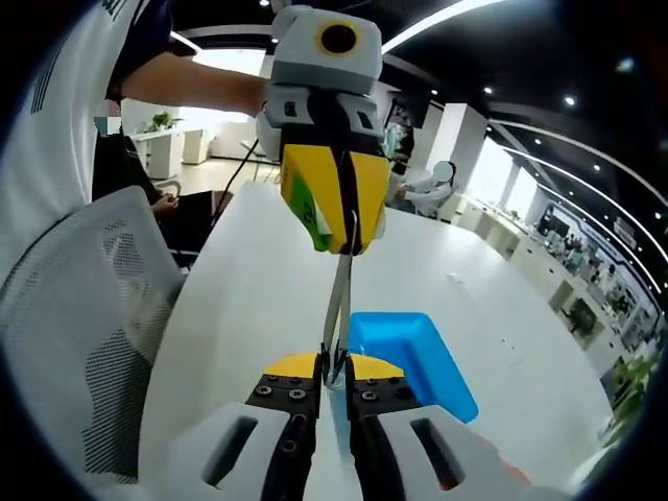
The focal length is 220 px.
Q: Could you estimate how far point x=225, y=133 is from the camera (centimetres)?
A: 346.0 centimetres.
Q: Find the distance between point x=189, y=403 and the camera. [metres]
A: 0.144 metres.
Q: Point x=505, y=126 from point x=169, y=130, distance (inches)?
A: 244.6 inches.
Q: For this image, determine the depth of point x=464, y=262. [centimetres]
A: 64.2 centimetres.
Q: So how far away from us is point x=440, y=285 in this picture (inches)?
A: 18.7 inches.
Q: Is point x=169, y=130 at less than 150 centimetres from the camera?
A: No.
